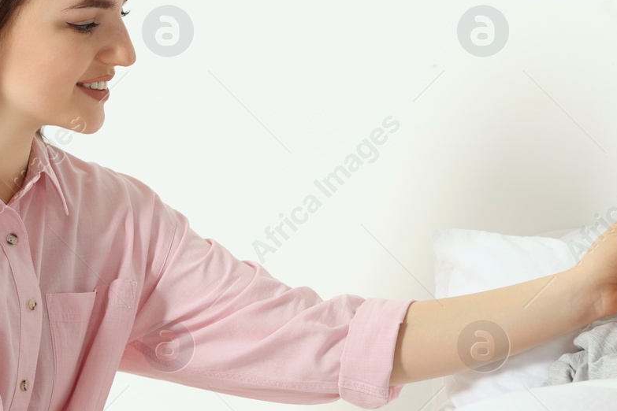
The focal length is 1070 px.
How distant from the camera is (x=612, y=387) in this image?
1.03m

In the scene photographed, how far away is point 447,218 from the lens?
1.75 meters

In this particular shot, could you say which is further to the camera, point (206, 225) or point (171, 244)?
point (206, 225)

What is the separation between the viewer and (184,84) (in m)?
1.90

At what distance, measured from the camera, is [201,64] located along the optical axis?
1886 millimetres

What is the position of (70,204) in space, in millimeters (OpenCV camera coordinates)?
(-310, -2, 1396)

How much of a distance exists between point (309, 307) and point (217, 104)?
1.83 ft

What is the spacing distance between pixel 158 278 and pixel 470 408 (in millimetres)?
605

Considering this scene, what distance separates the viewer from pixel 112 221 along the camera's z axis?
4.70 ft

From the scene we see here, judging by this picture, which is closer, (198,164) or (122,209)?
(122,209)

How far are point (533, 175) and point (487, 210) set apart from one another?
0.10 m

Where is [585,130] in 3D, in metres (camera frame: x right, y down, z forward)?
(0.42, -0.11, 1.62)

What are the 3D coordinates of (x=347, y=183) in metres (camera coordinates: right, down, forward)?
(0.07, -0.04, 1.80)

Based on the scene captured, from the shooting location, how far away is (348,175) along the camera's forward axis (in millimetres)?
1796

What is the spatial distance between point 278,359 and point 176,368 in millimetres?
154

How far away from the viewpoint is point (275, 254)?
6.17ft

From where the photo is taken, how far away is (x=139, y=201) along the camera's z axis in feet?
4.88

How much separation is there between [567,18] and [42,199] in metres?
0.82

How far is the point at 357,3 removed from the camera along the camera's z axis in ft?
5.74

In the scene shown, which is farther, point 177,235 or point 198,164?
point 198,164

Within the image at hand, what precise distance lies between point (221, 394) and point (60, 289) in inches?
26.7
